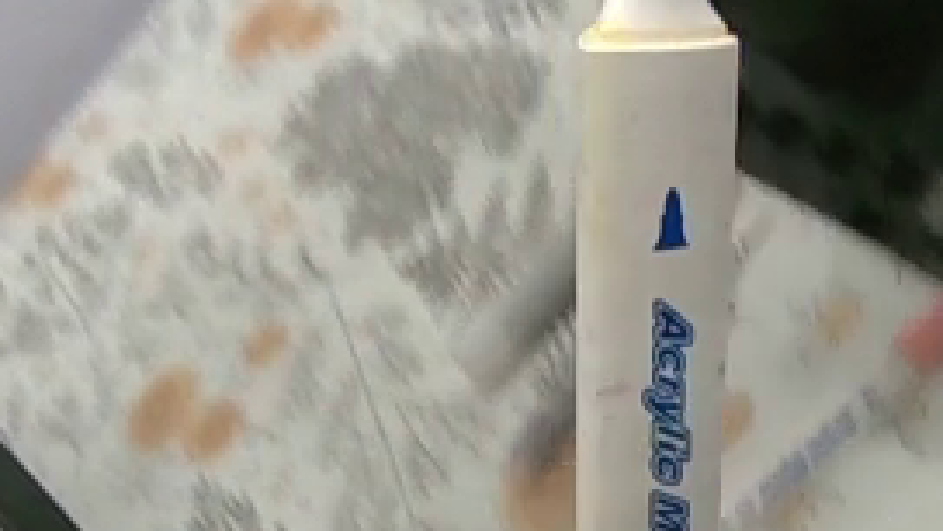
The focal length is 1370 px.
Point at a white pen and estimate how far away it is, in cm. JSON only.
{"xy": [660, 60], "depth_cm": 10.0}
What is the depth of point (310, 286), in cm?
52.6
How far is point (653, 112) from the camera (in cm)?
10.1
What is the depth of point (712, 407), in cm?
11.4
